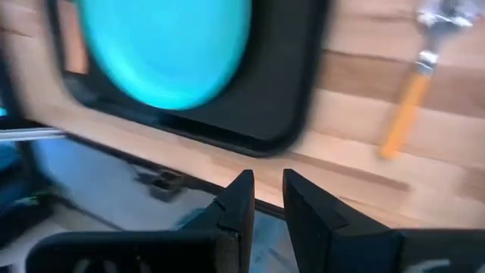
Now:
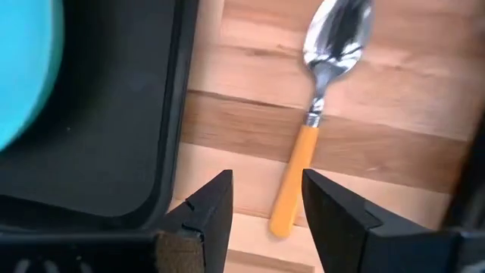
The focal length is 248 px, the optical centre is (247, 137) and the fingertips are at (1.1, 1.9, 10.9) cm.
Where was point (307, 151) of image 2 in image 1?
[417, 95]
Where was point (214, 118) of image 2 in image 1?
[341, 70]
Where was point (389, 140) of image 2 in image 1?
out of view
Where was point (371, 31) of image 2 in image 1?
out of view
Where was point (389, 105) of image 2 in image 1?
out of view
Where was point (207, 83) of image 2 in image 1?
[338, 44]
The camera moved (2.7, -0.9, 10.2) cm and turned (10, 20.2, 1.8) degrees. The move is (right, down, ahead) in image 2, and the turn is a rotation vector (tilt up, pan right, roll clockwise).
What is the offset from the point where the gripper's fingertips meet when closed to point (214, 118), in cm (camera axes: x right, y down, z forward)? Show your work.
Match in image 1: (341, 70)
Lens distortion: small
Corrected for the turn = (341, 70) rotated by (-10, -20.2, -1.8) degrees = (247, 117)
Disparity in x = 247 - 214 = 33 px
Pixels from centre = 247 - 247 = 0 px
Depth = (focal length * move right - pixels from centre * move ahead) / disparity = (248 * 2.7 - 0 * 10.2) / 33 = (669.6 - 0) / 33 = 669.6 / 33 = 20.3 cm
Right of the camera = (x - centre x) * depth / focal length = (214 - 247) * 20.3 / 248 = -2.7 cm
Down from the camera = (y - centre y) * depth / focal length = (118 - 137) * 20.3 / 248 = -1.6 cm
From the fingertips = (right, down, depth) - fingertips = (-2.7, -1.6, 20.3) - (1.1, 1.9, 10.9) = (-3.8, -3.5, 9.4) cm
Would the fingertips close on that exact spot? no
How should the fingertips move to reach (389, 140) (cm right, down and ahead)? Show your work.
Match in image 1: out of view, so can't triangulate
Depth ≈ 18.9 cm
Right of the camera = (x - centre x) * depth / focal length = (389 - 247) * 18.9 / 248 = 10.8 cm
Down from the camera = (y - centre y) * depth / focal length = (140 - 137) * 18.9 / 248 = 0.2 cm
From the fingertips = (right, down, depth) - fingertips = (10.8, 0.2, 18.9) - (1.1, 1.9, 10.9) = (9.7, -1.7, 8.0) cm
Would the fingertips close on that exact spot? no
